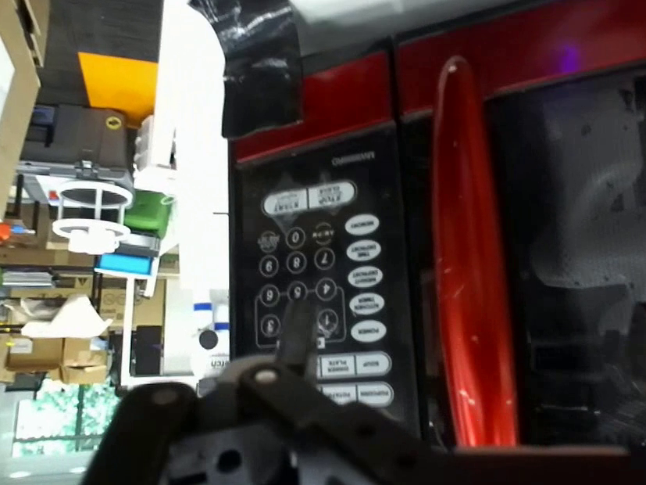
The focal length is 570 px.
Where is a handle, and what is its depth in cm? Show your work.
Location: (469, 266)
Opposite edges: (433, 256), (503, 249)
Apparent size = √((503 - 433)² + (256 - 249)²) = 70 px
Physical size ≈ 2.8 cm
Depth = focal length · physical size / apparent size = 570 · 2.8 / 70 = 22.8 cm
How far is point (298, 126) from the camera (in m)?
0.30
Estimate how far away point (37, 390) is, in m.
4.53
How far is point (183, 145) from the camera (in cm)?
48.1
